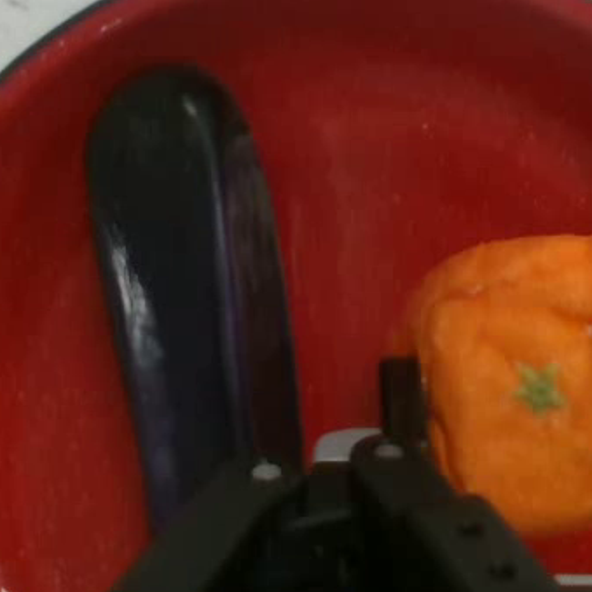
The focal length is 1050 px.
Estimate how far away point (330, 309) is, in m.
0.267
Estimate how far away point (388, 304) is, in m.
0.265
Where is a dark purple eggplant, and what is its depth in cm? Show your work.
Position in the image: (182, 301)
Opposite edges: (110, 310), (283, 275)
Size in pixels = √((283 - 110)² + (310 - 275)²) = 177 px
Actual size ≈ 4.1 cm
Depth = focal length · actual size / size in pixels = 1050 · 4.1 / 177 = 24.3 cm
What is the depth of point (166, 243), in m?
0.234
